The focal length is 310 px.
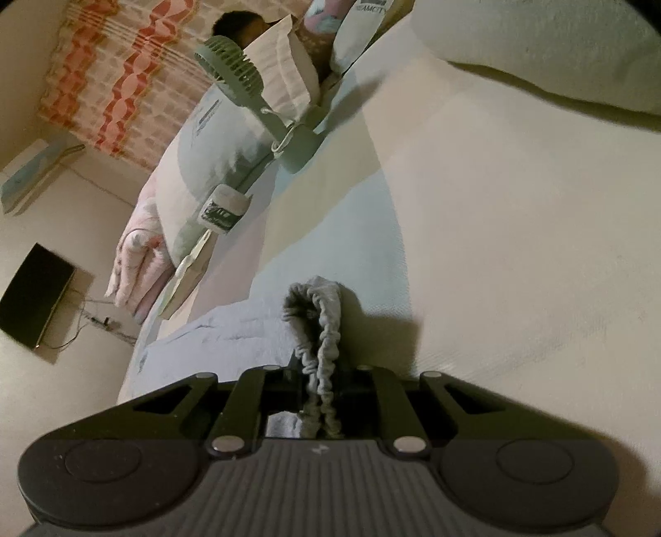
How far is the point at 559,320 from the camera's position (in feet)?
0.24

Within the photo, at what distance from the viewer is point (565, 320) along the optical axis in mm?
71

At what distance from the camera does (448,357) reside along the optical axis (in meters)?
0.10

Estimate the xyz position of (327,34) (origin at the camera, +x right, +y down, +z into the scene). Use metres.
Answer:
(0.016, -0.559, 0.518)

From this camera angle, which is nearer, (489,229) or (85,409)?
(489,229)

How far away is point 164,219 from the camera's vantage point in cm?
76.6

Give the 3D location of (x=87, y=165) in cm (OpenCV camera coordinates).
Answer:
(-227.9, -117.0, 219.7)

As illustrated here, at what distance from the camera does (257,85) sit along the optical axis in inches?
11.69

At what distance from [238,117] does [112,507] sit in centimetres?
55.9

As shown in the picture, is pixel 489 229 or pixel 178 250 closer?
pixel 489 229

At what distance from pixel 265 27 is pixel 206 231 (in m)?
0.82

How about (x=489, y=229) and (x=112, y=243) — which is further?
(x=112, y=243)

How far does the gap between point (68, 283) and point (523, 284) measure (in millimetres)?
2512

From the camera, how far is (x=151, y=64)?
5.355ft

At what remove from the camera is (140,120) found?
2.00m

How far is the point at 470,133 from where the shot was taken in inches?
5.53

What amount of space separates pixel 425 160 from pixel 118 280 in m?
1.46
